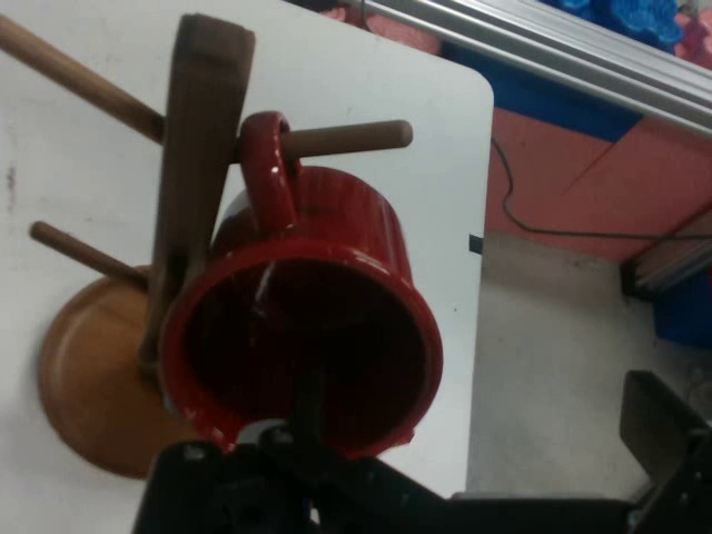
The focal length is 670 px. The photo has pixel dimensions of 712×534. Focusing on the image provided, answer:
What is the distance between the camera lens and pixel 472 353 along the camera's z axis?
566mm

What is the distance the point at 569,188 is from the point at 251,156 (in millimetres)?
1107

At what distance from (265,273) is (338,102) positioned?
14.57 inches

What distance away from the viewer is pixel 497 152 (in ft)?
3.846

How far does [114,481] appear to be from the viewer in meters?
0.439

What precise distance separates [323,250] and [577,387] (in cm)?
116.0

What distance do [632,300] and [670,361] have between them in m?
0.140

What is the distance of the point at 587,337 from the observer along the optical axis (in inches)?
52.68

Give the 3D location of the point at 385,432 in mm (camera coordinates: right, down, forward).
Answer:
(11, 64, 261)

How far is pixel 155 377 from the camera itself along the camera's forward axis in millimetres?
465

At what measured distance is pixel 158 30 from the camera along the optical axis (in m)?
0.616

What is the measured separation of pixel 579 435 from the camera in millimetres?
1226

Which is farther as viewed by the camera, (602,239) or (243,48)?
(602,239)

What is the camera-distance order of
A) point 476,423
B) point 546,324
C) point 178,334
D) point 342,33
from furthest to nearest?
point 546,324, point 476,423, point 342,33, point 178,334

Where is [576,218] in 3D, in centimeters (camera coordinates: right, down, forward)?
(42.9, -9.3, 131.8)

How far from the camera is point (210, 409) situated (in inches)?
10.41

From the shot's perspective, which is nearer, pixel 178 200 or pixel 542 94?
pixel 178 200

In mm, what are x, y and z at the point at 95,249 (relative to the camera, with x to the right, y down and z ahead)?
(-127, -8, 330)

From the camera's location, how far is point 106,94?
0.727 ft

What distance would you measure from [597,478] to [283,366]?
41.49 inches

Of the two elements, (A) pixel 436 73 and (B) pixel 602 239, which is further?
(B) pixel 602 239

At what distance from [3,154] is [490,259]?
0.996 m

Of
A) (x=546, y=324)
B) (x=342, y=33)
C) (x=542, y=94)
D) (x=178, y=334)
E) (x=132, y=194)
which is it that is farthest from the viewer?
(x=546, y=324)
